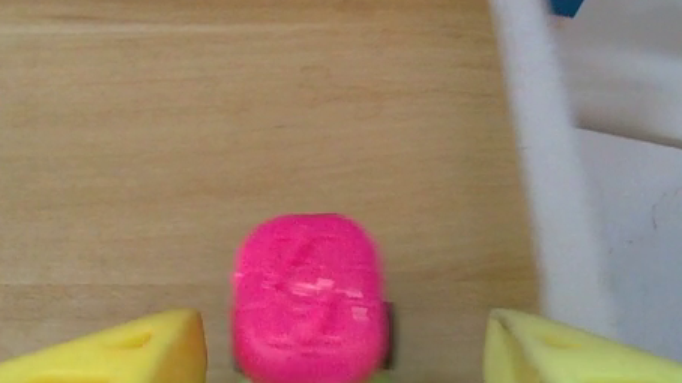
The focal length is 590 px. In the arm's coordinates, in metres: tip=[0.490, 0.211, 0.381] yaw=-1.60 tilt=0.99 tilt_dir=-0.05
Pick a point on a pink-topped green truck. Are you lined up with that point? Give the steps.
Pink-topped green truck: at (308, 301)
Where the gripper would land if it went straight down: (346, 338)
Gap right in the image ≈ -0.006 m
Gap up in the image ≈ 0.005 m
Image right, in the arm's axes = (cos(yaw), sin(yaw)) = (cos(-1.60), sin(-1.60)) = (-0.029, -1.000)
Image up, in the arm's axes = (-sin(yaw), cos(yaw)) = (1.000, -0.029)
Move = gap right * image right + gap up * image up = -0.006 * (-0.029, -1.000) + 0.005 * (1.000, -0.029) = (0.005, 0.006) m
Goal = tip + move = (0.490, 0.211) + (0.005, 0.006) = (0.495, 0.217) m
Distance to move = sqrt(0.005^2 + 0.006^2) = 0.008 m
Lined up (within 0.02 m)? 0.008 < 0.02, so yes
